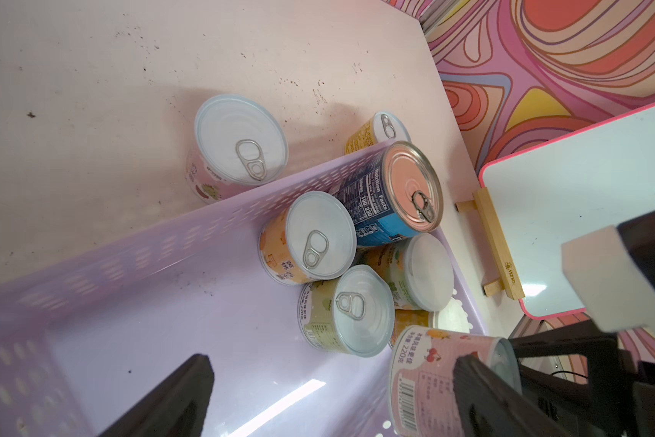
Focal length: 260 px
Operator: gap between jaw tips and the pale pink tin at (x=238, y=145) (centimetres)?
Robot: 17.0
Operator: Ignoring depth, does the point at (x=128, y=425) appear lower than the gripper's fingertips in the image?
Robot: yes
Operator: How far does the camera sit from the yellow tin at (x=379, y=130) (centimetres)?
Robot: 31.9
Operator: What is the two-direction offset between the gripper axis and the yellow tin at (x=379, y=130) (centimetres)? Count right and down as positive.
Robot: (+5.9, -4.2)
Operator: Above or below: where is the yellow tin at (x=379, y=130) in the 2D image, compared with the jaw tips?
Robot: above
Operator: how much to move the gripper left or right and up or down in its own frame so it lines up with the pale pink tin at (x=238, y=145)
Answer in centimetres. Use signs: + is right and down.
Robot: (-7.4, -4.9)
